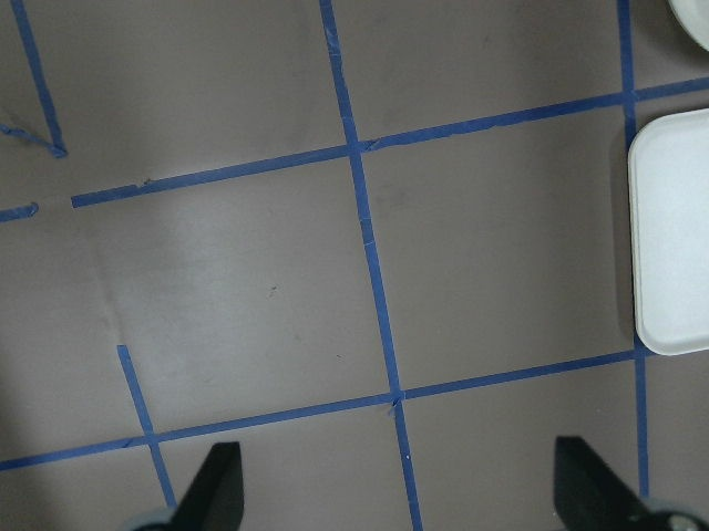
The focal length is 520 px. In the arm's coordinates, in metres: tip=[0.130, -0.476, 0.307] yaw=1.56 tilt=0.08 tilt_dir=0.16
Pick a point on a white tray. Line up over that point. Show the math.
White tray: at (668, 159)
Where the gripper would land: (365, 264)
Gap right in the image ≈ 0.268 m
Gap up in the image ≈ 0.087 m
Image right, in the arm's axes = (cos(yaw), sin(yaw)) = (cos(1.56), sin(1.56)) = (0.011, 1.000)
Image up, in the arm's axes = (-sin(yaw), cos(yaw)) = (-1.000, 0.011)
Move = gap right × image right + gap up × image up = 0.268 × (0.011, 1.000) + 0.087 × (-1.000, 0.011) = (-0.084, 0.269) m
Goal = tip + move = (0.130, -0.476) + (-0.084, 0.269) = (0.046, -0.207) m
Distance to move = √((-0.084)² + 0.269²) = 0.282 m
Lined up already (within 0.02 m)? 0.282 ≥ 0.02, so no
